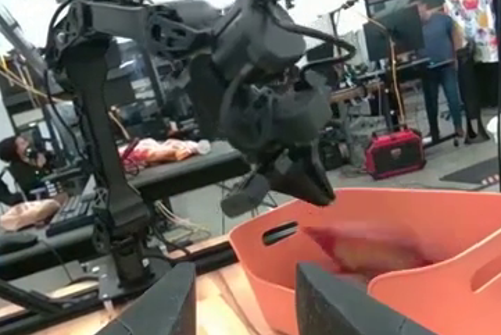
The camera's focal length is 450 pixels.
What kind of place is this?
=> It looks like a busy indoor workshop or robotics lab with desks and equipment.
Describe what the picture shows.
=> A black robot arm reaches over an orange tub with something reddish inside, with desks, equipment and people in the background.
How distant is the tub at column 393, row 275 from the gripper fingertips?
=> I'd put it at 25.5 cm.
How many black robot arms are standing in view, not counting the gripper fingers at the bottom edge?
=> One robot arm.
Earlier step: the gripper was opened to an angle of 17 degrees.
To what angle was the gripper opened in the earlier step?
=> The gripper was opened to 17 degrees.
